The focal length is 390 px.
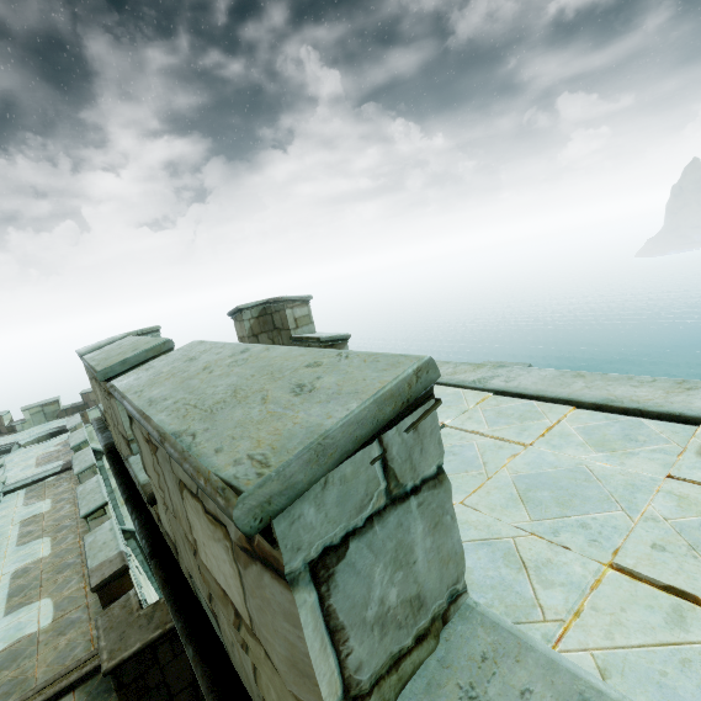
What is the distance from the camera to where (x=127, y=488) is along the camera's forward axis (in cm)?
386

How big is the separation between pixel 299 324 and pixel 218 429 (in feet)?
22.4

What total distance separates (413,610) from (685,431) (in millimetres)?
2964

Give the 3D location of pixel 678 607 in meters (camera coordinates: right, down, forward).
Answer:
(1.39, 1.09, 1.72)

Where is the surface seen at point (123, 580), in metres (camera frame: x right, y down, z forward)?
(-4.41, 4.48, 7.72)

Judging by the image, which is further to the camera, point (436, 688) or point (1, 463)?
point (1, 463)

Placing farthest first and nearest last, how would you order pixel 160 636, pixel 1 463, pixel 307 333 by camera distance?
pixel 1 463
pixel 307 333
pixel 160 636

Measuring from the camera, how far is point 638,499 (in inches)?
93.5

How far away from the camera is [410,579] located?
1.10 meters

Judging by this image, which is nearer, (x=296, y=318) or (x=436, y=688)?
(x=436, y=688)

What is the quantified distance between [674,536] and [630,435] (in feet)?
3.86

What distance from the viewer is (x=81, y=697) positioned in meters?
7.03

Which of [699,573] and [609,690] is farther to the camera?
[699,573]

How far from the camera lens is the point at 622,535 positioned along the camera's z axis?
2146 millimetres

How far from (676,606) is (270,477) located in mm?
1978

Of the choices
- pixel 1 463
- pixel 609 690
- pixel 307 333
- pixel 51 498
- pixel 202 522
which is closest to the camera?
pixel 609 690

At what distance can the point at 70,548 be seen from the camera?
12.2m

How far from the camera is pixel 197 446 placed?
109 centimetres

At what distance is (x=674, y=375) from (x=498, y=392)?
79.4m

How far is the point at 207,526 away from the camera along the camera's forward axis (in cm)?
131

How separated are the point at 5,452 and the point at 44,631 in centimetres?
2074

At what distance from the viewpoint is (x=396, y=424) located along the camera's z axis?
106 centimetres

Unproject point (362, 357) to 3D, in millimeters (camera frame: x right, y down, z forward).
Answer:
(38, 25, 1255)
